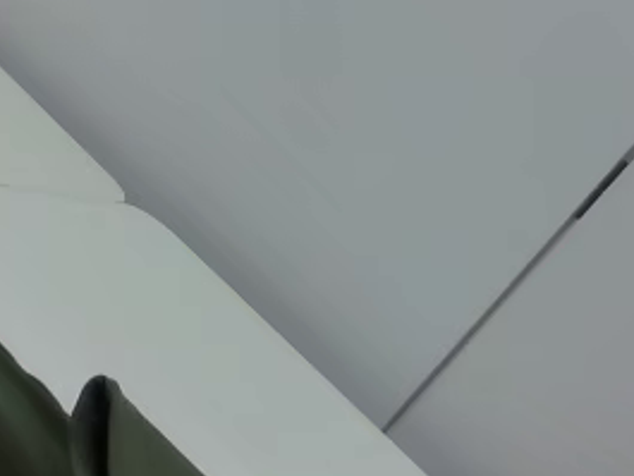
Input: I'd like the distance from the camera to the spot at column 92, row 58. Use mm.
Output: Approx. 952mm.
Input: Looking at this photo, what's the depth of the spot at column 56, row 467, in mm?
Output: Approx. 465mm.
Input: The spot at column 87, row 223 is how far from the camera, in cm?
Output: Approx. 77.5cm.
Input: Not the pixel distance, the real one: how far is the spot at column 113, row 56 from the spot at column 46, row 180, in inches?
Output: Approx. 7.1in.
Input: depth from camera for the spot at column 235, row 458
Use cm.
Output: Approx. 64.0cm.
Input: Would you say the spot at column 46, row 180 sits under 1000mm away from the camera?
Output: Yep.
